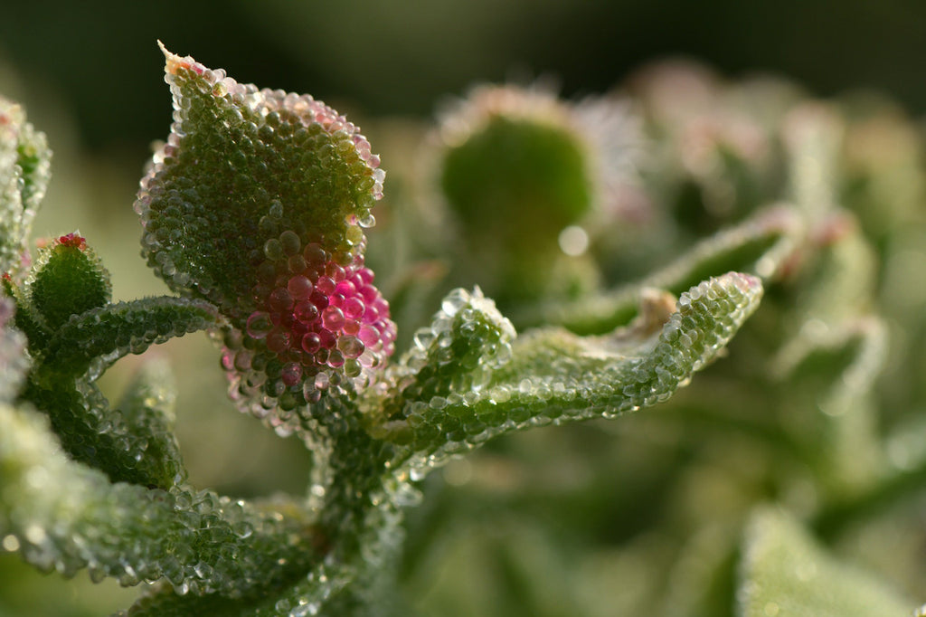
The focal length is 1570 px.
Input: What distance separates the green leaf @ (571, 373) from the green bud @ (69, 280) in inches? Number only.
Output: 0.8
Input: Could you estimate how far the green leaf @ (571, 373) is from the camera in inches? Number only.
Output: 2.6
